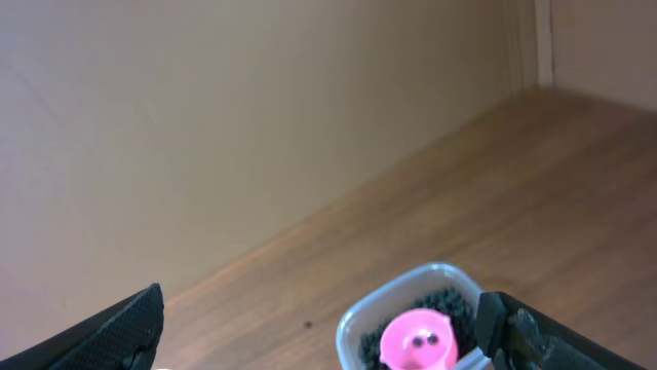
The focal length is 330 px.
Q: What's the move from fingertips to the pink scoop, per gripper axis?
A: right 0.099 metres, down 0.231 metres and forward 0.182 metres
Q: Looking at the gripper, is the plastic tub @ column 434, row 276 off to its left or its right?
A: right
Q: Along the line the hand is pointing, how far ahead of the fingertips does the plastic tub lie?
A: 0.229 metres
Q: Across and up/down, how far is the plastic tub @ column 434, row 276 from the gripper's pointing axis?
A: right 0.123 metres and down 0.181 metres
